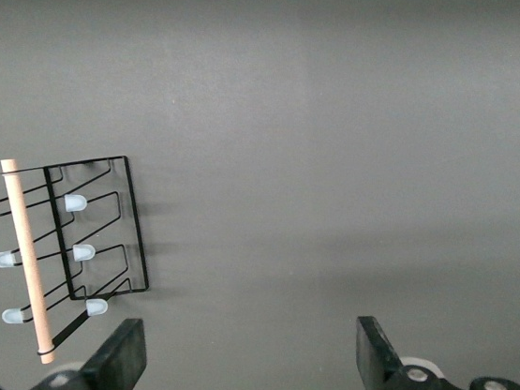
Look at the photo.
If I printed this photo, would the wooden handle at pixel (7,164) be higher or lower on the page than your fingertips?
higher
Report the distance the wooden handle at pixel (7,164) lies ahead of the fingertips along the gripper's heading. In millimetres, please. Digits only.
252
